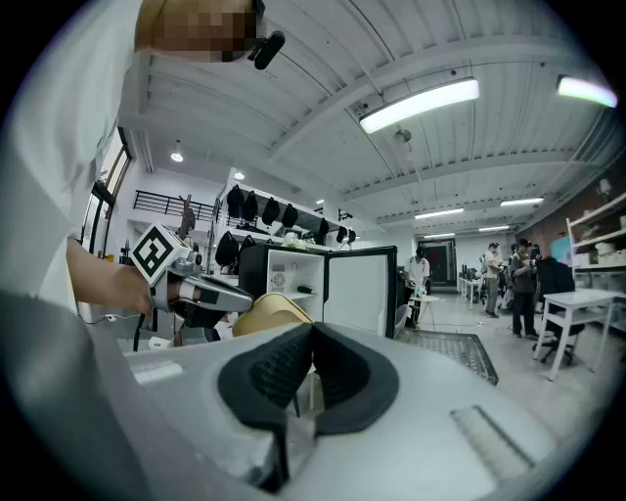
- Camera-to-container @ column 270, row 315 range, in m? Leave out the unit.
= 0.190
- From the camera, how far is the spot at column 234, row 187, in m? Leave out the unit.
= 1.122
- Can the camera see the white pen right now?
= no
